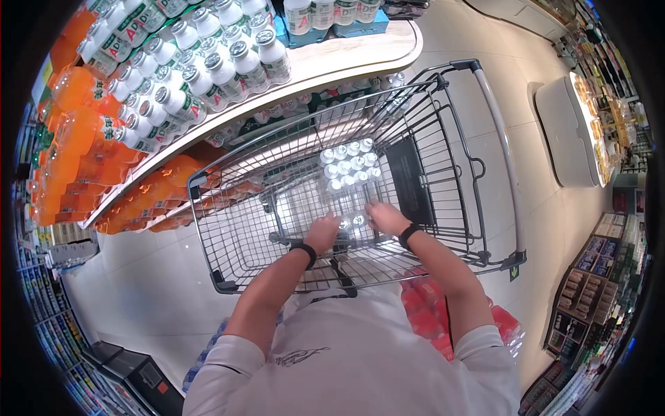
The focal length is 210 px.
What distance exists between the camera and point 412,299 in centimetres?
103.6

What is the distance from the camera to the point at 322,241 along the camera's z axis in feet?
1.717

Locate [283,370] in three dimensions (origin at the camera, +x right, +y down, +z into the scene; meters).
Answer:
(-0.064, 0.198, 0.197)

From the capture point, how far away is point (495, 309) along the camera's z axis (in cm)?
63.4

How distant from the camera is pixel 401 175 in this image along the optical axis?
2.128 ft

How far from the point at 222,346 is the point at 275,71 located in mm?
460

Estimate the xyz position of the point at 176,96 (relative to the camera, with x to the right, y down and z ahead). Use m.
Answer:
(-0.299, -0.206, 0.274)

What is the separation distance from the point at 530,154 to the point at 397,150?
150.2 cm

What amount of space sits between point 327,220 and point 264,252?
0.377m

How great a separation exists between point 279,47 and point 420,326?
1064mm

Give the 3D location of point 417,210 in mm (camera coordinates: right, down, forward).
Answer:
(244, 9, 617)

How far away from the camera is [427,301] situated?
1.008 metres

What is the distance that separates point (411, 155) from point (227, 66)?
0.517 m

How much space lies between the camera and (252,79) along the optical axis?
325 millimetres

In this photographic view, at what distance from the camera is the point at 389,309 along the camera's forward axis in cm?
37.4

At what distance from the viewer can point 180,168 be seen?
529 mm

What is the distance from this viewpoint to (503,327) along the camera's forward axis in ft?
1.750
